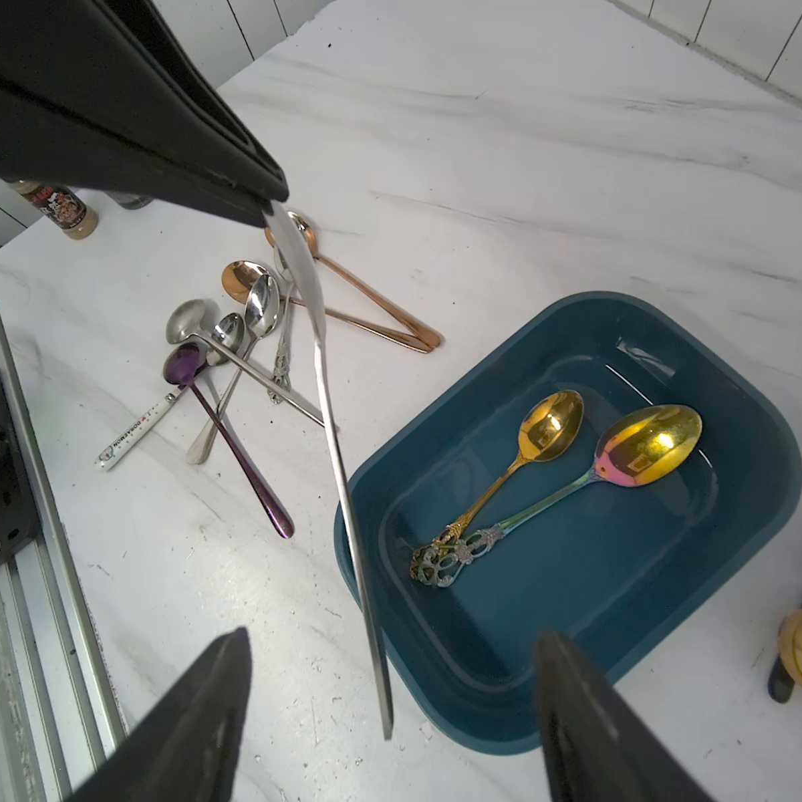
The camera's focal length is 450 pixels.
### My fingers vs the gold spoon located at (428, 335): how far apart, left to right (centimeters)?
right: 2.9

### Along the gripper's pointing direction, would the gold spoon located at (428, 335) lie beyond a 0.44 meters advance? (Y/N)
N

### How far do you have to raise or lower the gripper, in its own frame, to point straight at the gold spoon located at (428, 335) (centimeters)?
down: 3.4

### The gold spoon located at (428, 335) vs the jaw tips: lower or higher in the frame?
higher

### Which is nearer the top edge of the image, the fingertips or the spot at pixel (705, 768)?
the fingertips

